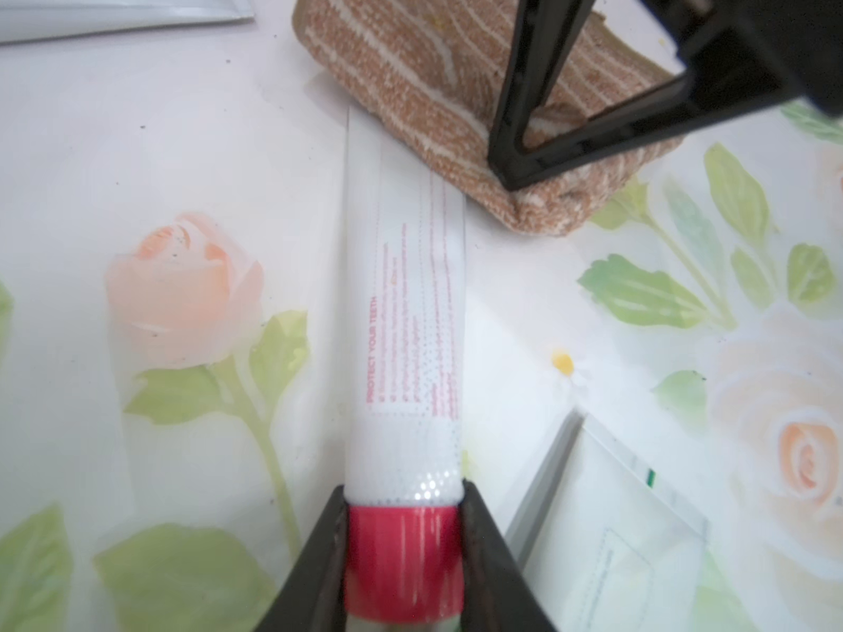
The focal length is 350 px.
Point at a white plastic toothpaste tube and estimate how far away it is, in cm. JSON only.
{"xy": [405, 207], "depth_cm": 12.3}
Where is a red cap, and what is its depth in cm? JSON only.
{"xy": [405, 560], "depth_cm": 7.6}
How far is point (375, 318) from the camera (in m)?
0.104
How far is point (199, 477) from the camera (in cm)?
9.3
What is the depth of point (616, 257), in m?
0.142
